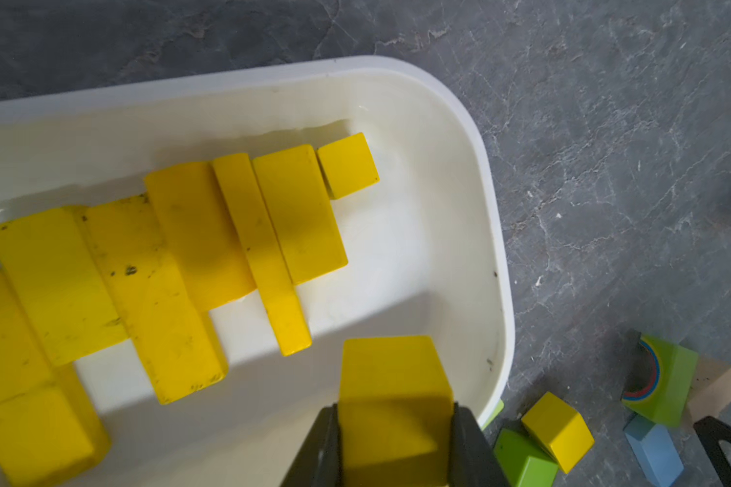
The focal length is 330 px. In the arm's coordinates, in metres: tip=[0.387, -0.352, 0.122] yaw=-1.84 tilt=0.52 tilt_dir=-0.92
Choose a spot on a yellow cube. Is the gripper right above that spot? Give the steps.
Yellow cube: at (393, 373)
Going straight down, the gripper lands at: (392, 428)
Offset right in the image: about 0.000 m
Offset up in the image: about 0.016 m
Image right, in the arm's axes = (cos(yaw), sin(yaw)) = (cos(-1.84), sin(-1.84)) = (-0.266, -0.964)
Image up, in the arm's axes = (-sin(yaw), cos(yaw)) = (0.964, -0.266)
Move = offset right * image right + offset up * image up = 0.000 * (-0.266, -0.964) + 0.016 * (0.964, -0.266) = (0.015, -0.004) m
Target = tip + move = (0.387, -0.352) + (0.015, -0.004) = (0.402, -0.356) m
Length of the move = sqrt(0.015^2 + (-0.004)^2) = 0.016 m
Lined up (within 0.02 m)? 0.016 < 0.02, so yes
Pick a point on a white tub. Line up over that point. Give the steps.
White tub: at (477, 161)
Going straight down, the gripper lands at: (392, 428)
Offset right in the image: about 0.051 m
Offset up in the image: about 0.081 m
Image right, in the arm's axes = (cos(yaw), sin(yaw)) = (cos(-1.84), sin(-1.84)) = (-0.266, -0.964)
Image up, in the arm's axes = (-sin(yaw), cos(yaw)) = (0.964, -0.266)
Move = offset right * image right + offset up * image up = 0.051 * (-0.266, -0.964) + 0.081 * (0.964, -0.266) = (0.065, -0.071) m
Target = tip + move = (0.387, -0.352) + (0.065, -0.071) = (0.452, -0.423) m
Length of the move = sqrt(0.065^2 + (-0.071)^2) = 0.096 m
Lined up before the move (within 0.02 m)? 0.096 >= 0.02, so no
